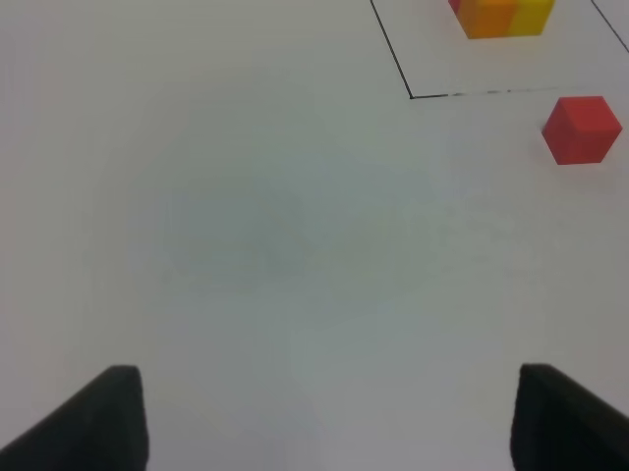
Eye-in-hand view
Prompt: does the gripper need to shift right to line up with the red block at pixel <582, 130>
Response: Yes

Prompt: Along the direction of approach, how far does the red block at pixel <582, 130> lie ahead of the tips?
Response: Approximately 0.365 m

